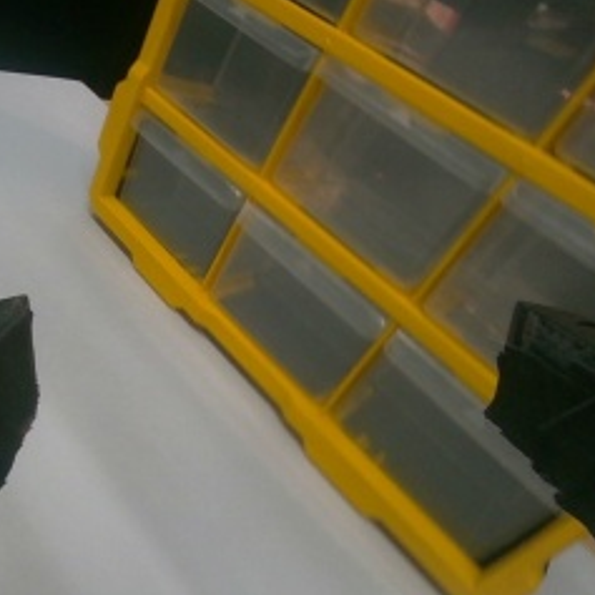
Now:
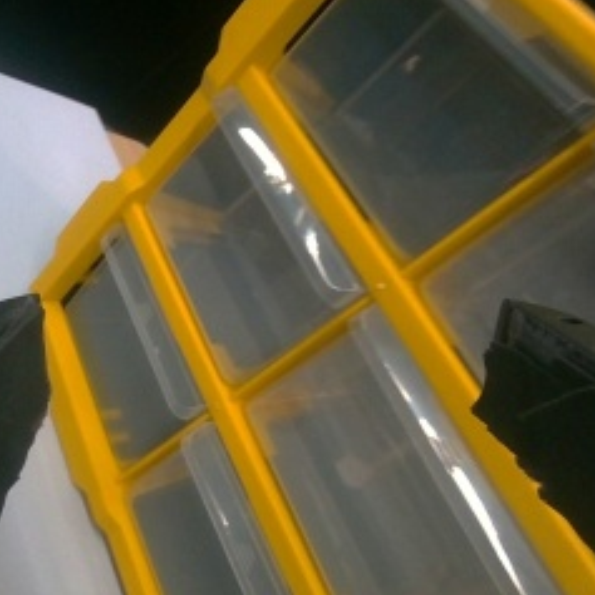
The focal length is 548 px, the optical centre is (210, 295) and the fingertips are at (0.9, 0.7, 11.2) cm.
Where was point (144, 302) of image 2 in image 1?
[178, 150]
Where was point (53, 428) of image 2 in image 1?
[139, 276]
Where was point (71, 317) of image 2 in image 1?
[128, 204]
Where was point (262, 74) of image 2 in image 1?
out of view
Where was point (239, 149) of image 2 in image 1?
[211, 3]
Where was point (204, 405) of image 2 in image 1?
[241, 190]
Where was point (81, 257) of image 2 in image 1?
[121, 146]
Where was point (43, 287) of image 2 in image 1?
[98, 187]
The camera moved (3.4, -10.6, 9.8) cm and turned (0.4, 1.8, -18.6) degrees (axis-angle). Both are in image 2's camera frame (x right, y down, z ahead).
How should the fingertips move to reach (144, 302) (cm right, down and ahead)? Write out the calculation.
In image 1: (178, 150)
Lens distortion: small
Without the rotation = (178, 150) rotated by (-0.4, -1.8, 18.6) degrees = (208, 148)
Disparity in y = 148 - 302 = -154 px
Pixels from centre = 148 - 295 = -147 px
Depth = (focal length * move down - pixels from centre * move ahead) / disparity = (548 * (-10.6) - (-147) * 9.8) / (-154) = (-5808.8 - (-1440.6)) / (-154) = -4368.2 / (-154) = 28.4 cm
Right of the camera = (x - centre x) * depth / focal length = (144 - 210) * 28.4 / 548 = -3.4 cm
Down from the camera = (y - centre y) * depth / focal length = (302 - 295) * 28.4 / 548 = 0.4 cm
Offset = (right, down, depth) - fingertips = (-3.4, 0.4, 28.4) - (0.9, 0.7, 11.2) = (-4.3, -0.3, 17.2) cm
Between the fingers? no
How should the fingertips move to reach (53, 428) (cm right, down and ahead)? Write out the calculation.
In image 1: (139, 276)
Lens distortion: small
Without the rotation = (139, 276) rotated by (-0.4, -1.8, 18.6) degrees = (131, 255)
Disparity in y = 255 - 428 = -173 px
Pixels from centre = 255 - 295 = -40 px
Depth = (focal length * move down - pixels from centre * move ahead) / disparity = (548 * (-10.6) - (-40) * 9.8) / (-173) = (-5808.8 - (-392)) / (-173) = -5416.8 / (-173) = 31.3 cm
Right of the camera = (x - centre x) * depth / focal length = (53 - 210) * 31.3 / 548 = -9.0 cm
Down from the camera = (y - centre y) * depth / focal length = (428 - 295) * 31.3 / 548 = 7.6 cm
Offset = (right, down, depth) - fingertips = (-9.0, 7.6, 31.3) - (0.9, 0.7, 11.2) = (-9.9, 6.9, 20.1) cm
Between the fingers? no
